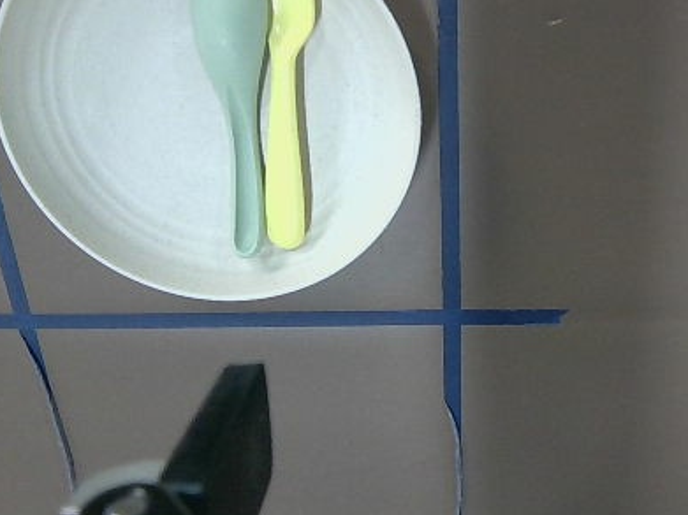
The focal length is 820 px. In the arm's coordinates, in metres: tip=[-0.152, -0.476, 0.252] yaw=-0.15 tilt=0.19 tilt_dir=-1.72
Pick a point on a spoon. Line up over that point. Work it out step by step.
Spoon: pixel (236, 76)
Going straight down, the gripper lands at: (488, 55)
Error right in the picture ≈ -0.117 m
Error up in the picture ≈ -0.003 m
Picture right, in the arm's axes = (cos(yaw), sin(yaw)) = (cos(-0.15), sin(-0.15)) = (0.989, -0.149)
Picture up, in the arm's axes = (-sin(yaw), cos(yaw)) = (0.149, 0.989)
Move = error right * picture right + error up * picture up = -0.117 * (0.989, -0.149) + (-0.003) * (0.149, 0.989) = (-0.116, 0.014) m
Goal = tip + move = (-0.152, -0.476) + (-0.116, 0.014) = (-0.268, -0.462) m
Distance to move = sqrt((-0.116)^2 + 0.014^2) = 0.117 m
Lined up already (within 0.02 m)? 0.117 >= 0.02, so no
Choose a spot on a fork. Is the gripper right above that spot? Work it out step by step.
Fork: pixel (287, 113)
Going straight down, the gripper lands at: (488, 55)
Error right in the picture ≈ -0.096 m
Error up in the picture ≈ -0.023 m
Picture right, in the arm's axes = (cos(yaw), sin(yaw)) = (cos(-0.15), sin(-0.15)) = (0.989, -0.149)
Picture up, in the arm's axes = (-sin(yaw), cos(yaw)) = (0.149, 0.989)
Move = error right * picture right + error up * picture up = -0.096 * (0.989, -0.149) + (-0.023) * (0.149, 0.989) = (-0.098, -0.008) m
Goal = tip + move = (-0.152, -0.476) + (-0.098, -0.008) = (-0.250, -0.484) m
Distance to move = sqrt((-0.098)^2 + (-0.008)^2) = 0.098 m
Lined up (within 0.02 m)? 0.098 >= 0.02, so no
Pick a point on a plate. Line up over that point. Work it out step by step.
Plate: pixel (106, 130)
Going straight down, the gripper lands at: (488, 55)
Error right in the picture ≈ -0.188 m
Error up in the picture ≈ -0.032 m
Picture right, in the arm's axes = (cos(yaw), sin(yaw)) = (cos(-0.15), sin(-0.15)) = (0.989, -0.149)
Picture up, in the arm's axes = (-sin(yaw), cos(yaw)) = (0.149, 0.989)
Move = error right * picture right + error up * picture up = -0.188 * (0.989, -0.149) + (-0.032) * (0.149, 0.989) = (-0.191, -0.004) m
Goal = tip + move = (-0.152, -0.476) + (-0.191, -0.004) = (-0.343, -0.480) m
Distance to move = sqrt((-0.191)^2 + (-0.004)^2) = 0.191 m
Lined up already (within 0.02 m)? 0.191 >= 0.02, so no
